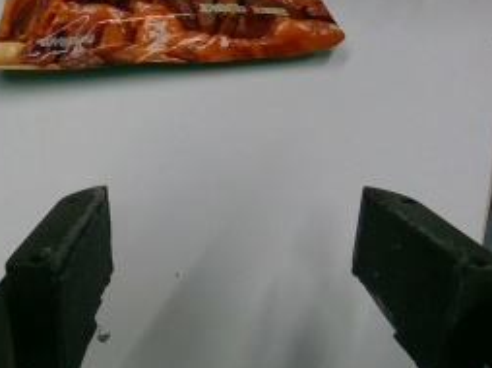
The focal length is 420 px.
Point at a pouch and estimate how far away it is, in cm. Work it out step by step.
Pixel: (165, 16)
Edge pixels: (2, 14), (330, 14)
Size in the image = 330 - 2 = 328 px
Actual size ≈ 16.3 cm
Distance = focal length * actual size / size in the image = 420 * 16.3 / 328 = 20.9 cm
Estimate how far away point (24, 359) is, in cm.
7.0
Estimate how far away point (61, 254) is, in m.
0.070
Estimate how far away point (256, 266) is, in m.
0.134
